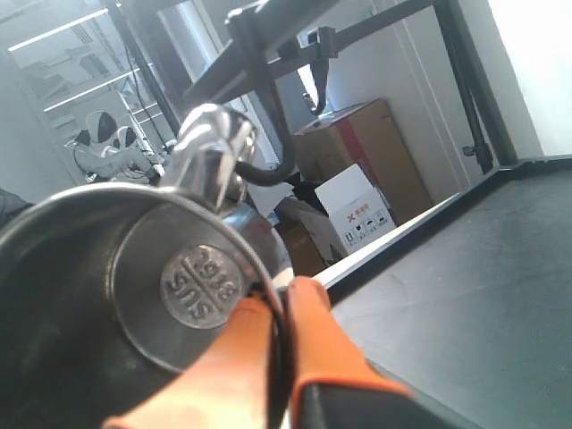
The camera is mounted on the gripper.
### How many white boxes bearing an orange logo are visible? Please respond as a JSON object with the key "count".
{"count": 1}

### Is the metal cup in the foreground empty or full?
The metal cup in the foreground is empty.

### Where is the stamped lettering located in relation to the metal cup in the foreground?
Inside it, on the bottom

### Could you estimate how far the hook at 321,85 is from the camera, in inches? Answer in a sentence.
Measured from the camera, the hook at 321,85 is 12.3 inches away.

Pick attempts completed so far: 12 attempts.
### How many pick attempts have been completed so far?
12 attempts

